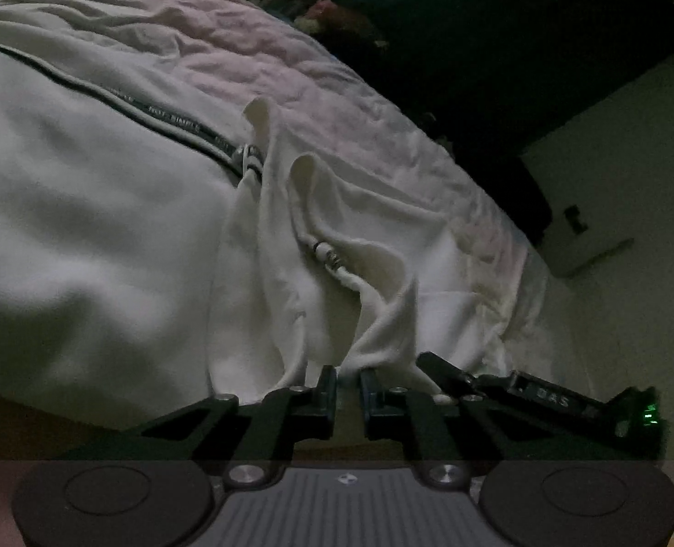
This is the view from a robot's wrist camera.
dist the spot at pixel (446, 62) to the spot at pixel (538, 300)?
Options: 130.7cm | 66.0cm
130.7cm
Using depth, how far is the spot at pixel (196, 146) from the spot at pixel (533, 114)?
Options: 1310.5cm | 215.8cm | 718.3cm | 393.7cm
215.8cm
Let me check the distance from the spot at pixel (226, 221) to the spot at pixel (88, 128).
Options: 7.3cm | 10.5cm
10.5cm
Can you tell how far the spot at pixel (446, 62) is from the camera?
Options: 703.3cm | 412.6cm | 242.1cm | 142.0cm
142.0cm
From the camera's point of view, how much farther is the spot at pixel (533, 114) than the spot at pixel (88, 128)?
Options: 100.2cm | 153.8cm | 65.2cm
153.8cm
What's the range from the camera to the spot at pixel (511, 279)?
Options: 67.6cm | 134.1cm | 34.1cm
67.6cm
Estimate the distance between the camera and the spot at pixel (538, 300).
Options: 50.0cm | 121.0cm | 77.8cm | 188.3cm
77.8cm
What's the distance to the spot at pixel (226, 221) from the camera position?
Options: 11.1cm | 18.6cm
18.6cm
